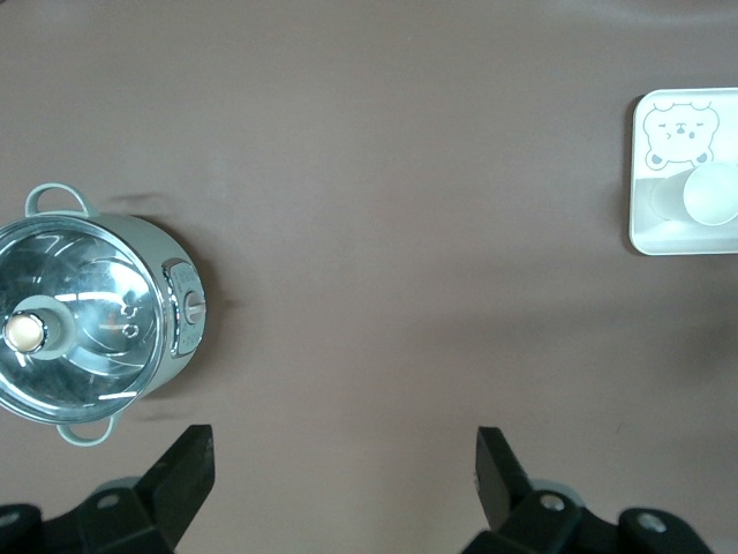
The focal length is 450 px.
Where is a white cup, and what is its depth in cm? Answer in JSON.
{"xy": [700, 195], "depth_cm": 53.2}
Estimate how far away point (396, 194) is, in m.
0.618
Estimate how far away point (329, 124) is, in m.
0.608
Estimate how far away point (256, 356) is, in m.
0.644
